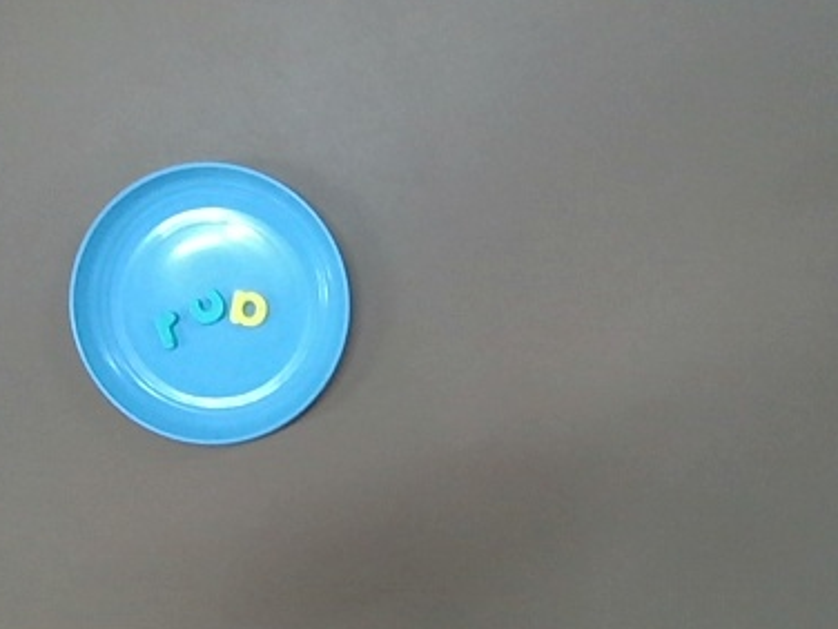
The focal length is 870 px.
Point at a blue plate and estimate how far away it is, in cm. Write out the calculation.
Position in the image: (208, 293)
Opposite edges: (209, 163), (209, 442)
Apparent size = 442 - 163 = 279 px
Actual size: about 19.8 cm
Depth = focal length * actual size / apparent size = 870 * 19.8 / 279 = 61.7 cm
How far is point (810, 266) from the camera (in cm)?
61.1
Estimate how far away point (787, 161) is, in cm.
60.4
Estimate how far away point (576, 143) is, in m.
0.608
